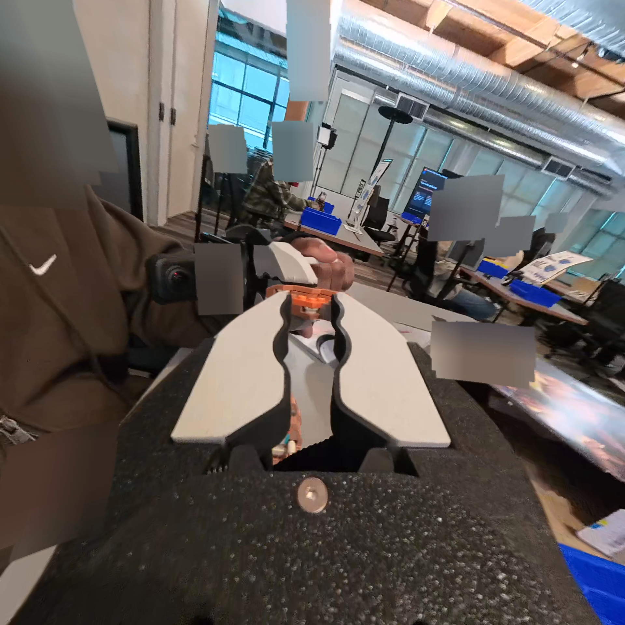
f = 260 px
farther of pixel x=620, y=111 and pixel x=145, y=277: Pixel x=620, y=111
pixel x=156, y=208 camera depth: 2.91 m
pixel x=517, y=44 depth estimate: 3.43 m
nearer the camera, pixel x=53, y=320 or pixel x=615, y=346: Pixel x=53, y=320
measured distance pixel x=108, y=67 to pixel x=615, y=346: 5.36 m
